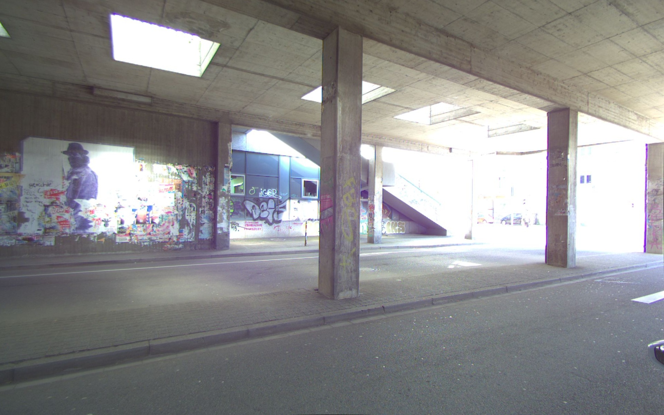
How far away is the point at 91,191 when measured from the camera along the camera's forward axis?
1047cm

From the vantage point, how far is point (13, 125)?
9.47 metres

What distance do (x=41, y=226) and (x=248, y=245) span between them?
6.10 metres

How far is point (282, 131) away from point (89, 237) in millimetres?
7475

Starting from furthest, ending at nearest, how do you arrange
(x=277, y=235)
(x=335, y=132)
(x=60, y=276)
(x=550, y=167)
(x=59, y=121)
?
(x=277, y=235)
(x=59, y=121)
(x=550, y=167)
(x=60, y=276)
(x=335, y=132)

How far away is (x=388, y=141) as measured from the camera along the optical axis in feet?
53.6

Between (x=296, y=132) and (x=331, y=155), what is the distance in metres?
9.30

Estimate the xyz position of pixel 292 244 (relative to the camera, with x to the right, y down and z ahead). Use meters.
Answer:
(-1.70, 1.33, 13.69)

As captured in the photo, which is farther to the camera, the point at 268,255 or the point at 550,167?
the point at 268,255

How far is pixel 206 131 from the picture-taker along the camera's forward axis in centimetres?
1216

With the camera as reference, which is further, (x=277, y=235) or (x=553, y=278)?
(x=277, y=235)

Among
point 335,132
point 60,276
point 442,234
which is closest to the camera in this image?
point 335,132

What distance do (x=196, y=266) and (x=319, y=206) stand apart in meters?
4.71

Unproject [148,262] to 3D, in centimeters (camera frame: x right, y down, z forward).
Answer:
(-510, 137, 931)

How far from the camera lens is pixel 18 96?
9.54m

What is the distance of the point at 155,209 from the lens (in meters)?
11.4

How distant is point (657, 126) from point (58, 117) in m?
20.1

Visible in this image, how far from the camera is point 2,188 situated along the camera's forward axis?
370 inches

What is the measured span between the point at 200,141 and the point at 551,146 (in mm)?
11007

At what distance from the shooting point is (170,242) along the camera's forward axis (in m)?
11.6

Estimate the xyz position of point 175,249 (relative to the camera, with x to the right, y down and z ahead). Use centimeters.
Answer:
(-532, 126, 1137)

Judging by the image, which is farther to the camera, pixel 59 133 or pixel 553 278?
pixel 59 133

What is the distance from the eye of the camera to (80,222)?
33.8 ft
